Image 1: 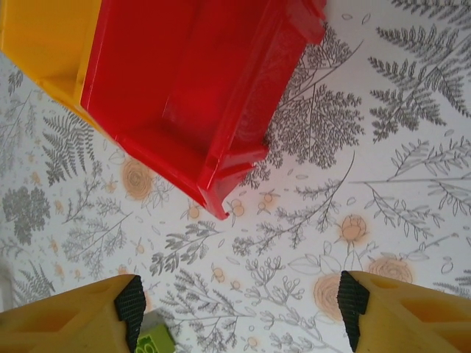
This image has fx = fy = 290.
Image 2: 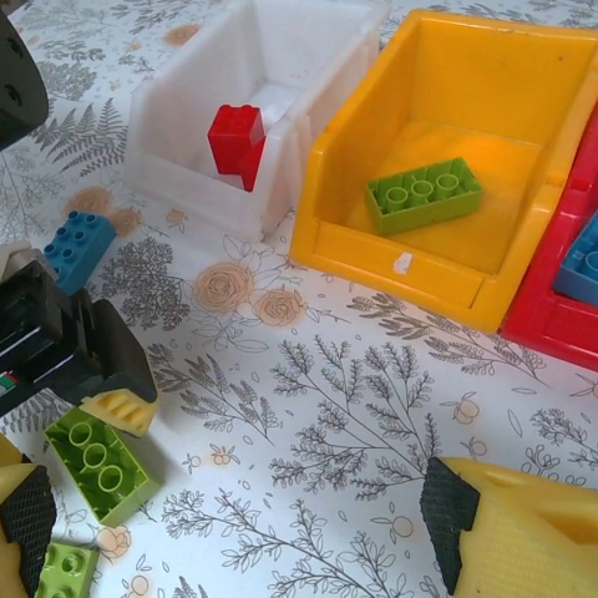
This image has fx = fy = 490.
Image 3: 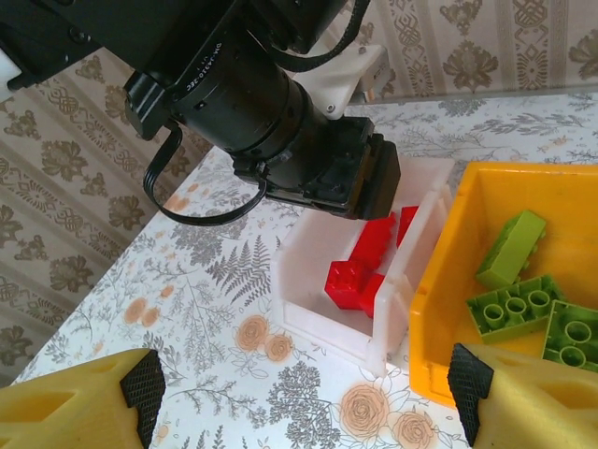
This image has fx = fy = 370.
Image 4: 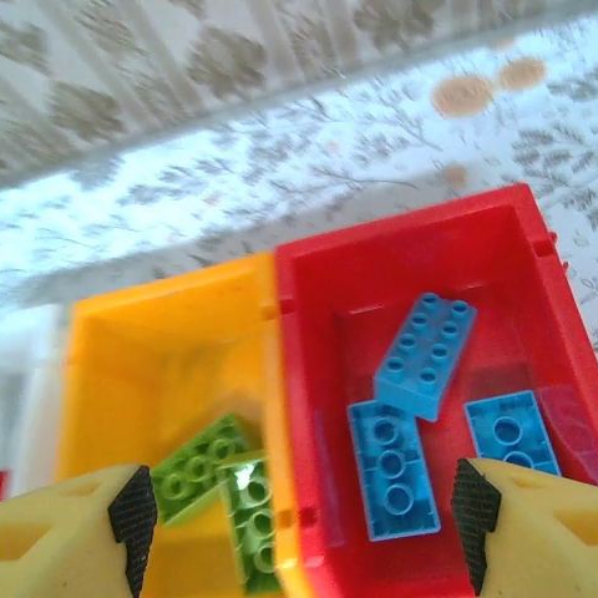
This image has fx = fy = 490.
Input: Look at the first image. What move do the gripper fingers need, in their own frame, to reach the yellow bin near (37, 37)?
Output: Left: 178 mm / up: 77 mm / forward: 214 mm.
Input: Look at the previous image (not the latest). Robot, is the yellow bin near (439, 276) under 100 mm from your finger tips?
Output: No.
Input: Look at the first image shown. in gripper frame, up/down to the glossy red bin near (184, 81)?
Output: Up: 41 mm.
